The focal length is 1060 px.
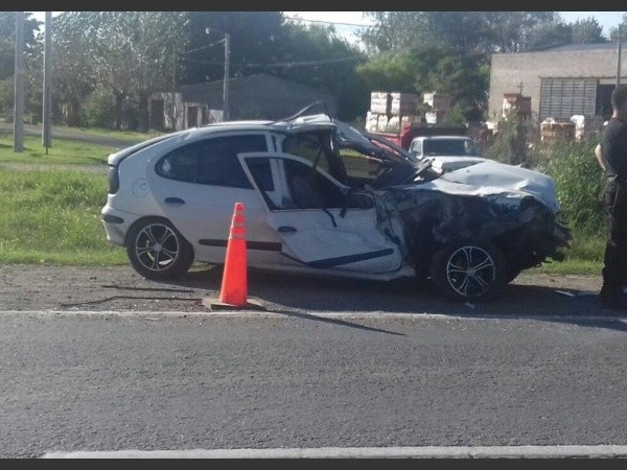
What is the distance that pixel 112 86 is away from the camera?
178 feet

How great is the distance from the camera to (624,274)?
9.72 metres

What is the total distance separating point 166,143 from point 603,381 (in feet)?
17.7

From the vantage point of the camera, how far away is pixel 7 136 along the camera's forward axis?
132 feet

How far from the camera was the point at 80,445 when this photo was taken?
5.78 metres

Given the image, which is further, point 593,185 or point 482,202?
point 593,185

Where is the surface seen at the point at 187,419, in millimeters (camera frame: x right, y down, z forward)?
(-735, 1078, 6251)

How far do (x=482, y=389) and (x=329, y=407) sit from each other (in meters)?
1.09

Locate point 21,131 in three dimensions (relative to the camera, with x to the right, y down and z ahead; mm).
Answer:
(-8996, -3204, 33131)

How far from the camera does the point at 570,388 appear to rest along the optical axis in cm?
696

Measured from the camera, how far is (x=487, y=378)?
7164 millimetres

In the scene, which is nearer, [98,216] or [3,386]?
[3,386]

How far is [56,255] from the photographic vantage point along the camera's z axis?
12.5 meters

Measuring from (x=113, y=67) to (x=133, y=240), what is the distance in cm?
4553

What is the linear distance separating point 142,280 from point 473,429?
18.1ft

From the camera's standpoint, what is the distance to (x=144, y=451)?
5693 millimetres

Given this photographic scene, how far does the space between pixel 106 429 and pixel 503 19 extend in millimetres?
66551

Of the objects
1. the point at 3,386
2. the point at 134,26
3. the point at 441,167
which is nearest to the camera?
the point at 3,386

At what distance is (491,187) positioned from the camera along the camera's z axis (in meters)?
10.2

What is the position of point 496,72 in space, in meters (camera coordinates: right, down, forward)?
(9.90, -8.78, 57.20)

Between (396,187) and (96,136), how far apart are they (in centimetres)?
4103

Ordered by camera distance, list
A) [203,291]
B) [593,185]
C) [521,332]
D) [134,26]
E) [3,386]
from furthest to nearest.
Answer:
1. [134,26]
2. [593,185]
3. [203,291]
4. [521,332]
5. [3,386]

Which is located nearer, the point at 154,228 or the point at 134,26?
the point at 154,228
